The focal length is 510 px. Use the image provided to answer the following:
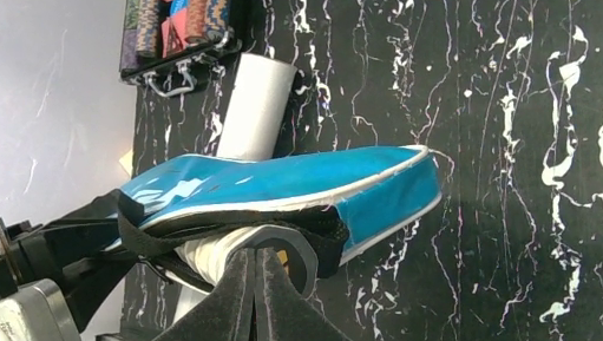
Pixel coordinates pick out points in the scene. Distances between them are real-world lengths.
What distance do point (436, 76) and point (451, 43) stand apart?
3.1cm

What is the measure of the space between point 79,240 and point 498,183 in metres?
0.32

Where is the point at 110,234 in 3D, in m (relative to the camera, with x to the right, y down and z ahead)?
(-0.117, 0.039, 0.302)

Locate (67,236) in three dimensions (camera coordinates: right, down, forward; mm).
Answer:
(-130, 37, 273)

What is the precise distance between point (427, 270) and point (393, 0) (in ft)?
0.88

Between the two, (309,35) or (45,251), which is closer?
(45,251)

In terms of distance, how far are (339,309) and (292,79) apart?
10.12 inches

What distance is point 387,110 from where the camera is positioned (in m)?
0.51

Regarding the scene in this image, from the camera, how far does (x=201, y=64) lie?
0.74m

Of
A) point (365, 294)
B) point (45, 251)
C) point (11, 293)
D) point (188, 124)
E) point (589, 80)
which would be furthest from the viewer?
point (188, 124)

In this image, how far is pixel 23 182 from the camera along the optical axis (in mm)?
785

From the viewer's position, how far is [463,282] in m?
0.43

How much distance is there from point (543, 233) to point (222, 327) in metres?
0.37

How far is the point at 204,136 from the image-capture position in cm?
72.2

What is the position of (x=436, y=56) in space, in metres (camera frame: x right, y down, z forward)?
(0.122, -0.104, 0.484)

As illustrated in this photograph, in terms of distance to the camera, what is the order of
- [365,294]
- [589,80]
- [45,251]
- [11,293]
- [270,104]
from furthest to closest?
1. [270,104]
2. [365,294]
3. [589,80]
4. [45,251]
5. [11,293]

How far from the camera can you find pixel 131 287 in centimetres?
81.1

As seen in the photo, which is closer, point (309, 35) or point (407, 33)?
point (407, 33)

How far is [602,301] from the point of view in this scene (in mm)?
363

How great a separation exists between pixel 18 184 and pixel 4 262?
2.149 feet

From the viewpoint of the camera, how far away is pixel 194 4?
709 millimetres

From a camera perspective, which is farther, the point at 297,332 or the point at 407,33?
the point at 407,33

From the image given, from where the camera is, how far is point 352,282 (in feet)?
1.67
